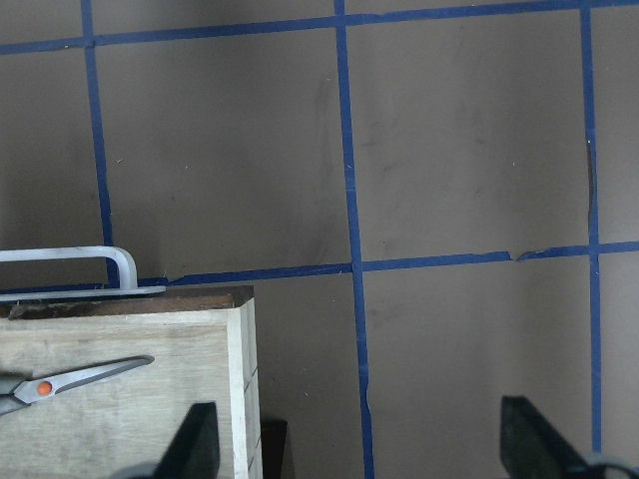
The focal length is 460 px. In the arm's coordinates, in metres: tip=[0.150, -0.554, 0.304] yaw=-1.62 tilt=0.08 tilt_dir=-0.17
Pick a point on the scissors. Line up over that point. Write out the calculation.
Scissors: pixel (21, 391)
Going straight down, the gripper lands at: (333, 292)
Gap right in the picture ≈ -0.238 m
Gap up in the picture ≈ -0.054 m
Picture right, in the arm's axes = (cos(yaw), sin(yaw)) = (cos(-1.62), sin(-1.62)) = (-0.049, -0.999)
Picture up, in the arm's axes = (-sin(yaw), cos(yaw)) = (0.999, -0.049)
Move = gap right * picture right + gap up * picture up = -0.238 * (-0.049, -0.999) + (-0.054) * (0.999, -0.049) = (-0.042, 0.240) m
Target = tip + move = (0.150, -0.554) + (-0.042, 0.240) = (0.108, -0.314) m
Length of the move = sqrt((-0.042)^2 + 0.240^2) = 0.244 m
Lined up to begin with (within 0.02 m)? 0.244 >= 0.02, so no
